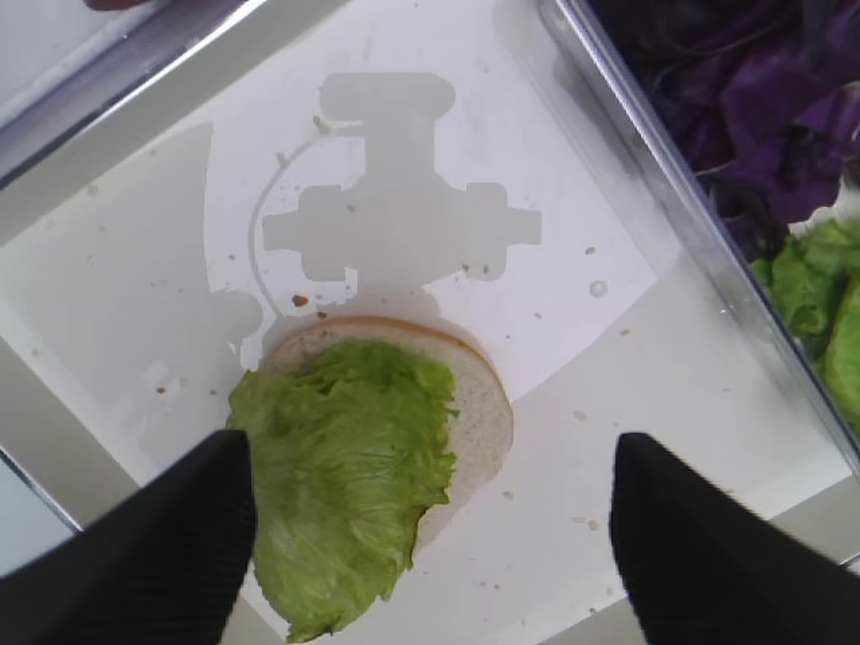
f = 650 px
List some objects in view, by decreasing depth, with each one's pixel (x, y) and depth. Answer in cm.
bread slice: [480, 437]; 21.9 cm
green lettuce leaf: [808, 298]; 21.1 cm
green lettuce leaf: [832, 249]; 21.1 cm
green lettuce leaf: [350, 452]; 19.0 cm
metal tray: [71, 78]; 17.8 cm

